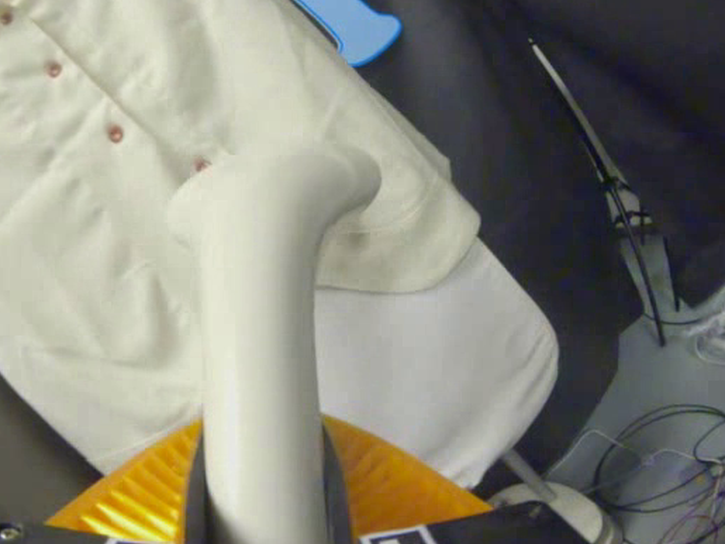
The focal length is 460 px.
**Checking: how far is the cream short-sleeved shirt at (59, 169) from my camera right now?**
The cream short-sleeved shirt at (59, 169) sits about 0.292 metres away.

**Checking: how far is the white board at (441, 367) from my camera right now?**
The white board at (441, 367) sits about 0.345 metres away.

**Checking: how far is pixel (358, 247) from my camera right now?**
Pixel (358, 247) sits about 0.339 metres away.

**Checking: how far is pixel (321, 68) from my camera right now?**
Pixel (321, 68) sits about 0.337 metres away.

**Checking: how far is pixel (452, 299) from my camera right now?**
Pixel (452, 299) sits about 0.350 metres away.

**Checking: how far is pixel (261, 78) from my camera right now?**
Pixel (261, 78) sits about 0.329 metres away.

